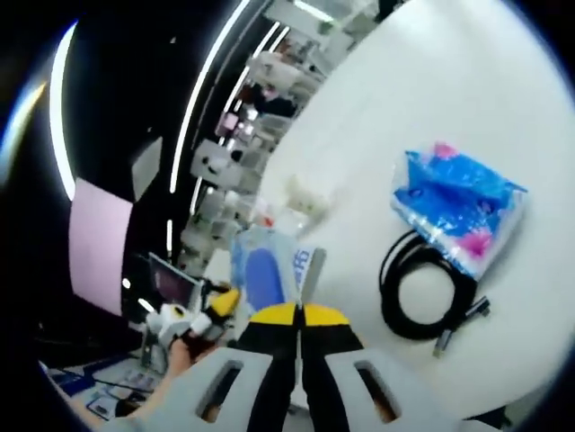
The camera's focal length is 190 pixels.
estimated 3D distance, the blue tissue pack at column 459, row 207 to pixel column 225, row 78: 553.3 cm.
the blue tissue pack at column 459, row 207 depth from viewpoint: 12.1 cm.
extra camera distance pixel column 228, row 91 compared to pixel column 383, row 341: 379.2 cm.
estimated depth of pixel column 270, row 88: 231.1 cm.
Euclidean distance pixel column 270, row 88 to the worktop at column 431, row 90: 278.6 cm.
closer to camera (pixel column 225, row 78 vs the worktop at column 431, row 90): The worktop at column 431, row 90.
pixel column 224, row 262 camera distance: 203.5 cm.
Euclidean pixel column 228, row 91–pixel column 224, row 262: 442.2 cm.
